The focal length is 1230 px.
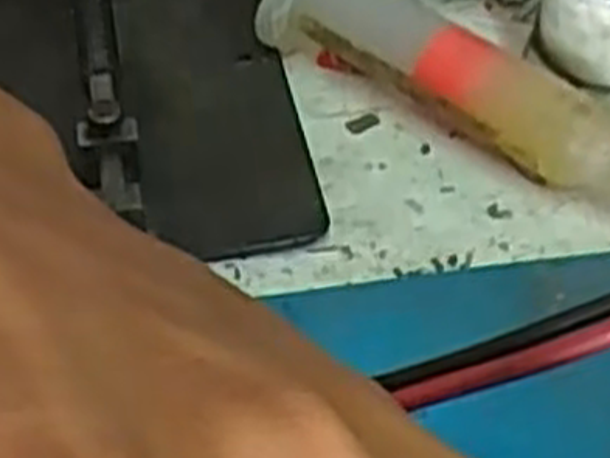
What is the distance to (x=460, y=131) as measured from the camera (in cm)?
25.1

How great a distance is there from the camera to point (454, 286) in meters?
0.227

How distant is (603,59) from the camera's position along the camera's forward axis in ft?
0.844

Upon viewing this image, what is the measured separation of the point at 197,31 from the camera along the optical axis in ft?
0.915

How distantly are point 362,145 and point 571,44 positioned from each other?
0.049m

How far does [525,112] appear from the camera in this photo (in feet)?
0.772

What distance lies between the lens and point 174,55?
27.4cm

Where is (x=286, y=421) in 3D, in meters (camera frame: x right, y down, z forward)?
(-0.002, 0.020, 0.124)

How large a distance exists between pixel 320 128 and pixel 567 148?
53 mm

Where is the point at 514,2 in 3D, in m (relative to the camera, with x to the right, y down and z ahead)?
(0.049, -0.053, 0.289)

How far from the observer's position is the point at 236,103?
26.7 cm

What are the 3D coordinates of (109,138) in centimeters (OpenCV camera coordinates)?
(-3.8, -1.8, 24.0)

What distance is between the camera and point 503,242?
232mm

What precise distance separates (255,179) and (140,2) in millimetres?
68

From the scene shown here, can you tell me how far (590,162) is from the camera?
9.17 inches
